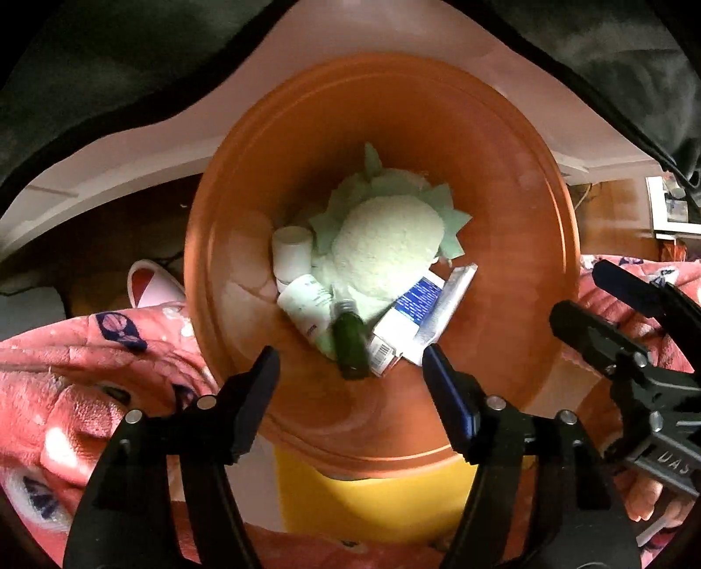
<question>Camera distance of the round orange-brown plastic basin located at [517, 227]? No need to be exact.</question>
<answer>Depth: 0.18 m.</answer>
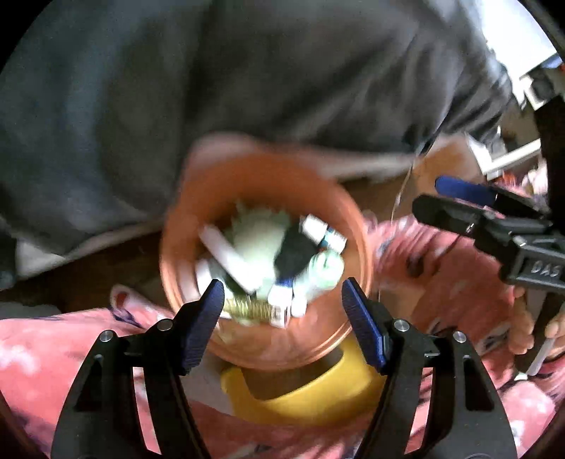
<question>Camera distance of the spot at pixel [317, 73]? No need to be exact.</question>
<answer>Depth: 0.09 m.</answer>
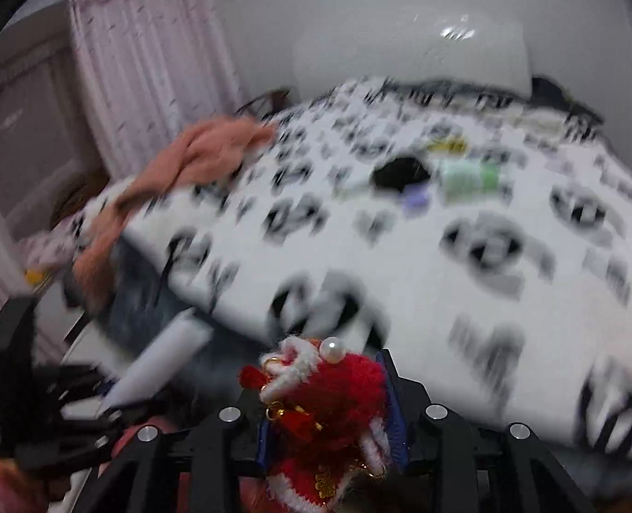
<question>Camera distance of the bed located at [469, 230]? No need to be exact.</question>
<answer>Depth: 0.27 m.</answer>
